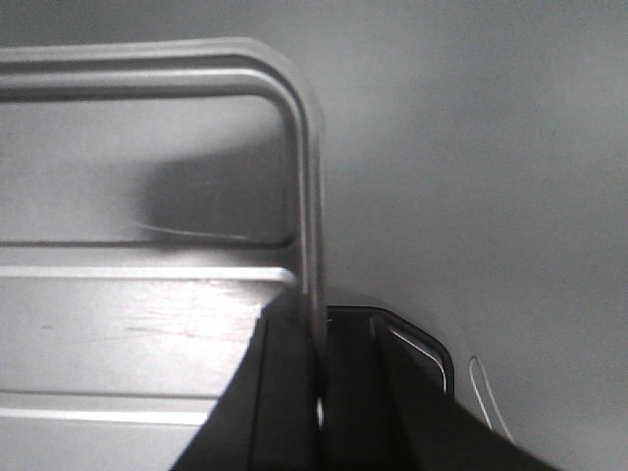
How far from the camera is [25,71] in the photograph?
12.2cm

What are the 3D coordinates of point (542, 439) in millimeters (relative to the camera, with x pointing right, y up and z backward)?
(513, -493, -1092)

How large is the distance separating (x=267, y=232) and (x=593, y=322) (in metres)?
1.036

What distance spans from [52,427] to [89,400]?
0.016 metres

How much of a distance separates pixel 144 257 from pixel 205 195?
0.028 metres

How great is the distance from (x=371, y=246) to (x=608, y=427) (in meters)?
0.666

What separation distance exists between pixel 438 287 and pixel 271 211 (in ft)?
2.928

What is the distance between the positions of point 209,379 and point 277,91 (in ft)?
0.289

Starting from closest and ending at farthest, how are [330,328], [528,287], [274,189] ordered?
[330,328] < [274,189] < [528,287]

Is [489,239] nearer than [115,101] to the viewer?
No

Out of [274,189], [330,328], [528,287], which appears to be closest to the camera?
[330,328]

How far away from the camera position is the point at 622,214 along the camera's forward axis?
0.963m

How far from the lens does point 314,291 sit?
4.81 inches

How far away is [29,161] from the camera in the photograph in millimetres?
136

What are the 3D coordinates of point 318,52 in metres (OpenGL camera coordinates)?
(0.011, 0.328, -0.953)

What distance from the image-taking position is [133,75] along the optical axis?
0.398 ft

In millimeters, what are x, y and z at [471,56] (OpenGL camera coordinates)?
(301, 310, -925)

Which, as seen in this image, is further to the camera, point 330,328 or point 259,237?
point 259,237

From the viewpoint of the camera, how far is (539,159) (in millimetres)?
930

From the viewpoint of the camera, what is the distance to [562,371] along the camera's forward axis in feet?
3.161

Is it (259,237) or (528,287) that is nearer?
(259,237)

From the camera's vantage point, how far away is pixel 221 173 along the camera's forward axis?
5.13 inches

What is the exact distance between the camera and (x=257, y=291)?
13.6cm
